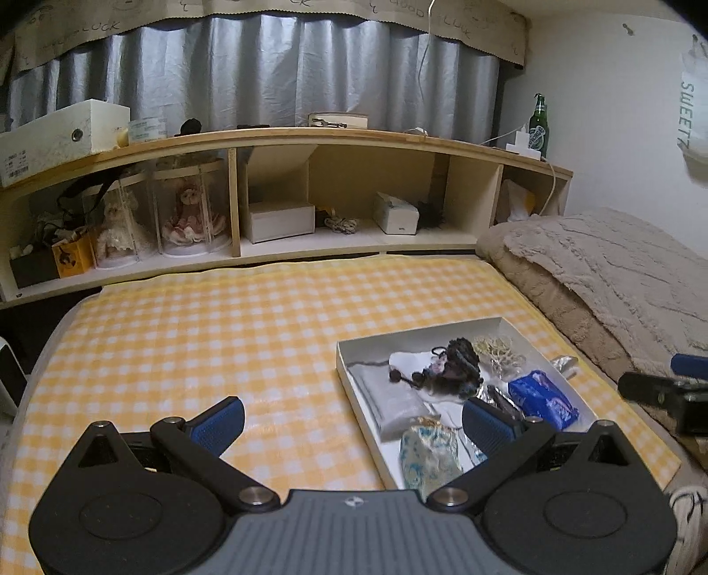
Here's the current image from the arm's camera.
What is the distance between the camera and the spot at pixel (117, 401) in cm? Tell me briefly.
Roughly 37.4cm from the viewpoint.
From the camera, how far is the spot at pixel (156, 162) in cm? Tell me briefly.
Roughly 60.4cm.
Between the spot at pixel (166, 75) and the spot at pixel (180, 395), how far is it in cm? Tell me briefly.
The distance is about 87.9cm.
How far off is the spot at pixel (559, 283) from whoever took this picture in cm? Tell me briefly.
It's about 63.5cm away.
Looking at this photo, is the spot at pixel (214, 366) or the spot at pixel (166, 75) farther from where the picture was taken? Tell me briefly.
I'd go with the spot at pixel (166, 75).
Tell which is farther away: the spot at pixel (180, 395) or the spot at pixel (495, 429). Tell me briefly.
The spot at pixel (180, 395) is the more distant one.
